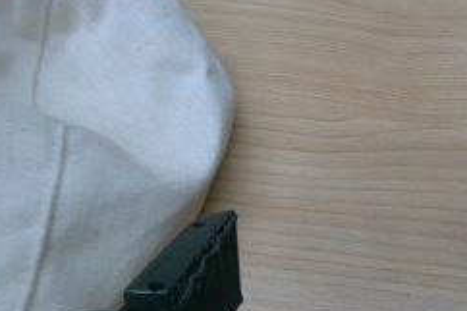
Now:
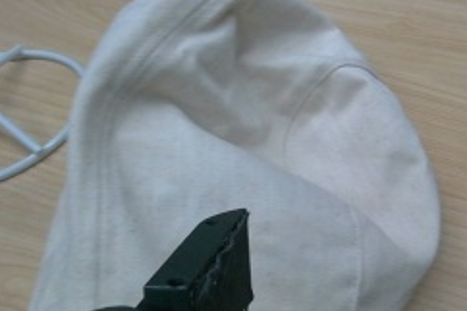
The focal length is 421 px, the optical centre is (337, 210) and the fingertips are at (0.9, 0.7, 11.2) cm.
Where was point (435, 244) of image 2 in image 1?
[211, 165]
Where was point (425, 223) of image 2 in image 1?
[202, 141]
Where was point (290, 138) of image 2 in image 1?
[44, 69]
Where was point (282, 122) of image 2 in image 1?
[31, 50]
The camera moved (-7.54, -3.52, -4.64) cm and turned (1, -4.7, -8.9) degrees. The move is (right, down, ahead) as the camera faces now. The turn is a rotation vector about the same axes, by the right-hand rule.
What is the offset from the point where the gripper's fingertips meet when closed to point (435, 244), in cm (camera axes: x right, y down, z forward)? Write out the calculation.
Match in image 1: (211, 165)
Lens distortion: small
Corrected for the turn = (211, 165) rotated by (-1, 4.7, 8.9) degrees = (256, 157)
Shift in x = 256 − 435 = -179 px
Pixels from centre = 256 − 337 = -81 px
Depth = (focal length × move right − pixels from centre × move ahead) / shift = (421 × (-7.54) − (-81) × (-4.64)) / (-179) = (-3174.34 − 375.84) / (-179) = -3550.18 / (-179) = 19.8 cm
Right of the camera = (x − centre x) × depth / focal length = (435 − 337) × 19.8 / 421 = 4.6 cm
Down from the camera = (y − centre y) × depth / focal length = (244 − 210) × 19.8 / 421 = 1.6 cm
From the fingertips = (right, down, depth) − fingertips = (4.6, 1.6, 19.8) − (0.9, 0.7, 11.2) = (3.7, 0.9, 8.6) cm
Between the fingers? no
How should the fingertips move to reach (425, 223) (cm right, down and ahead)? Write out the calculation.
Match in image 1: (202, 141)
Lens distortion: small
Corrected for the turn = (202, 141) rotated by (-1, 4.7, 8.9) degrees = (251, 133)
Shift in x = 251 − 425 = -174 px
Pixels from centre = 251 − 337 = -86 px
Depth = (focal length × move right − pixels from centre × move ahead) / shift = (421 × (-7.54) − (-86) × (-4.64)) / (-174) = (-3174.34 − 399.04) / (-174) = -3573.38 / (-174) = 20.5 cm
Right of the camera = (x − centre x) × depth / focal length = (425 − 337) × 20.5 / 421 = 4.3 cm
Down from the camera = (y − centre y) × depth / focal length = (223 − 210) × 20.5 / 421 = 0.6 cm
From the fingertips = (right, down, depth) − fingertips = (4.3, 0.6, 20.5) − (0.9, 0.7, 11.2) = (3.4, -0.1, 9.3) cm
Between the fingers? no
